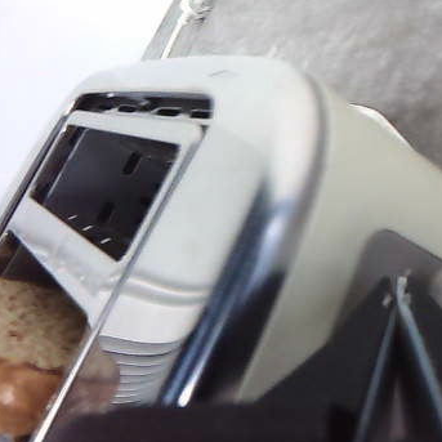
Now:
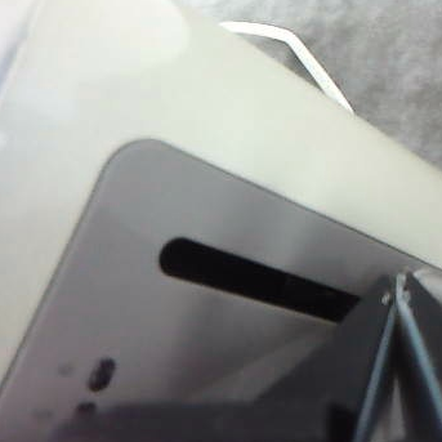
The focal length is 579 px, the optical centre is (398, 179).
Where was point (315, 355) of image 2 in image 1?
on the gripper
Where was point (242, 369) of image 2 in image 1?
hidden
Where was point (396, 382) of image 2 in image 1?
on the gripper
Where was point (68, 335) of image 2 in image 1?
hidden
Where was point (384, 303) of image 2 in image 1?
on the gripper
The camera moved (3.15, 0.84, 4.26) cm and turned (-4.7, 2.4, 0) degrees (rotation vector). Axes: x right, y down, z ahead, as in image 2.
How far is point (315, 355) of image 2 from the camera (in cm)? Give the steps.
Match in image 1: it moves with the camera, so can't triangulate
Depth ≈ 9.3 cm
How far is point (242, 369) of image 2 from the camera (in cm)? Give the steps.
Match in image 1: hidden, so can't triangulate
Depth ≈ 10.9 cm
